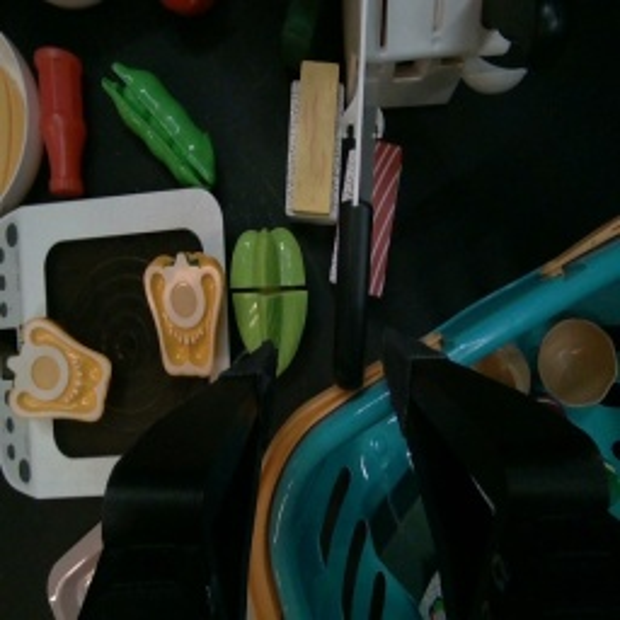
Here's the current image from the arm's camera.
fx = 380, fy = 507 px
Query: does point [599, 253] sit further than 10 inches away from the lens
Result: no
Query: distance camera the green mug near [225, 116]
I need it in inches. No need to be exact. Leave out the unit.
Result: not found
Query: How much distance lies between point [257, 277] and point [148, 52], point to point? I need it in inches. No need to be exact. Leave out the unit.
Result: 7
